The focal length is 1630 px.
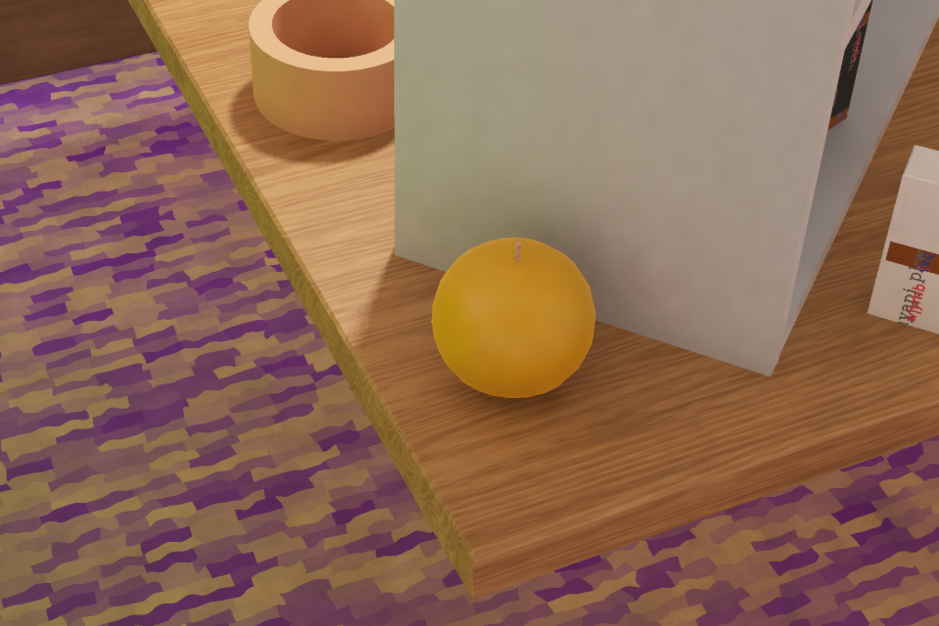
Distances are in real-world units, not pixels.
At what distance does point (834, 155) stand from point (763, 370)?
178 millimetres

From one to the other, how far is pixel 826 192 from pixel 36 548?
1.013m

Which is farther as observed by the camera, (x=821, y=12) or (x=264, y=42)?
(x=264, y=42)

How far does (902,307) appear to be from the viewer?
83.7 cm

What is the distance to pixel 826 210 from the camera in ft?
2.923

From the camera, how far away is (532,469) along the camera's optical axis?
76.2cm

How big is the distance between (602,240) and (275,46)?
248mm

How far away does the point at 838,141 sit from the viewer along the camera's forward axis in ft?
3.082

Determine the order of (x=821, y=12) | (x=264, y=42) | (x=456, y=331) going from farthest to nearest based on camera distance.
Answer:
(x=264, y=42) > (x=456, y=331) > (x=821, y=12)

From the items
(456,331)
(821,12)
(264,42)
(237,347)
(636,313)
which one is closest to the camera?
(821,12)

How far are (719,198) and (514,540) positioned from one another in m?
0.185

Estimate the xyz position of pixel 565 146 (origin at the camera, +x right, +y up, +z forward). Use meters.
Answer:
(0.046, 0.080, 0.779)

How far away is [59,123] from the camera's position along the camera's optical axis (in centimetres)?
217.4

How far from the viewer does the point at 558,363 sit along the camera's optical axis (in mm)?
760

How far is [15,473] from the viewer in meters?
1.709

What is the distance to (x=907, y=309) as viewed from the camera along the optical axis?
0.837 meters

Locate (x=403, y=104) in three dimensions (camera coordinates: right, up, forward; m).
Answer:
(-0.033, 0.103, 0.807)

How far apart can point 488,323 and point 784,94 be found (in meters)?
0.167

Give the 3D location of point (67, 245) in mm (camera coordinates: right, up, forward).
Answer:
(-491, 83, 1988)

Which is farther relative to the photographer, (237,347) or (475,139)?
(237,347)

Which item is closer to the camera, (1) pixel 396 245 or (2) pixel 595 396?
(2) pixel 595 396

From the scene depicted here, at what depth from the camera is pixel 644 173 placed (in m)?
0.769

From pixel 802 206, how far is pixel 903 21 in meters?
0.351
